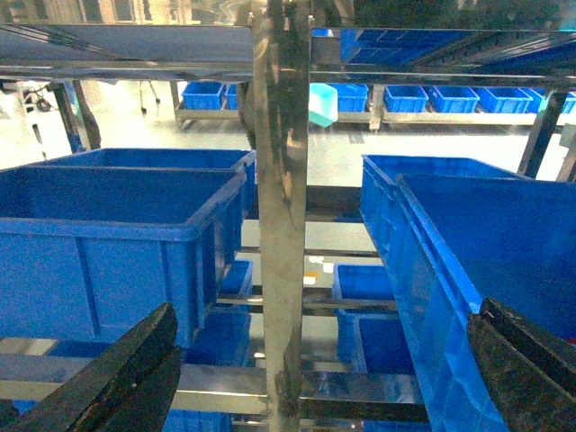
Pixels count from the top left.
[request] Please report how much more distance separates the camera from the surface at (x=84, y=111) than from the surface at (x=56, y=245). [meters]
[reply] 0.602
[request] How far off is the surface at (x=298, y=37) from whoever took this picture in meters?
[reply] 0.225
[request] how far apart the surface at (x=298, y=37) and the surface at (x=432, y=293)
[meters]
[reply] 0.284
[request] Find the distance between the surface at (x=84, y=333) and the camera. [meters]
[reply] 0.468
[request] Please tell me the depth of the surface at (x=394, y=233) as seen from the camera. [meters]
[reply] 0.591
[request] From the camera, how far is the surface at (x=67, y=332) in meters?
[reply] 0.470
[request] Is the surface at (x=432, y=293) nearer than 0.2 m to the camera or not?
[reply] no
